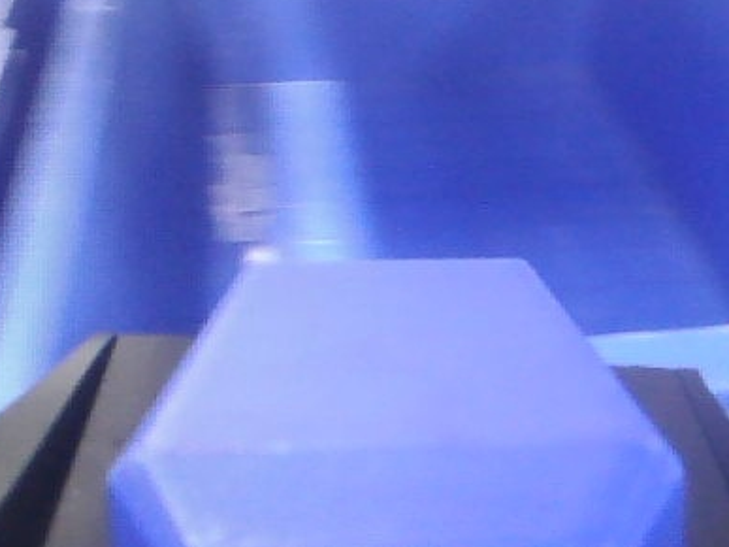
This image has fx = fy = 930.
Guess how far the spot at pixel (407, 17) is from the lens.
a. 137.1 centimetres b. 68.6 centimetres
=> b
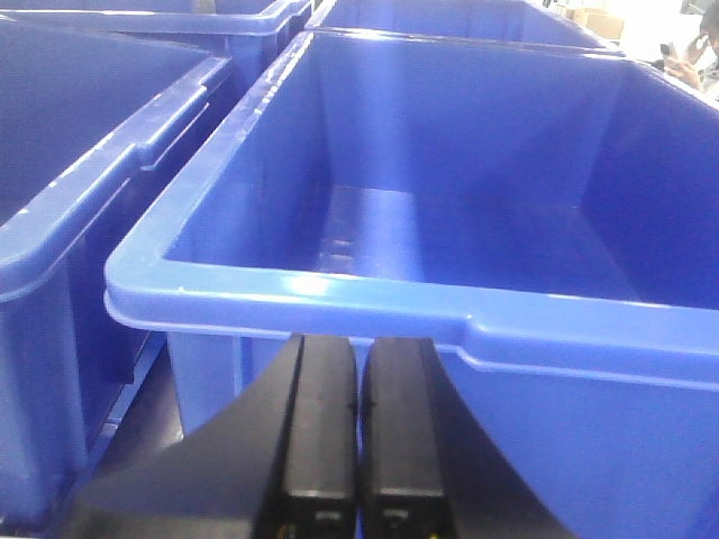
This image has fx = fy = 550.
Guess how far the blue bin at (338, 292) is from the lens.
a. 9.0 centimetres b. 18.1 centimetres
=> b
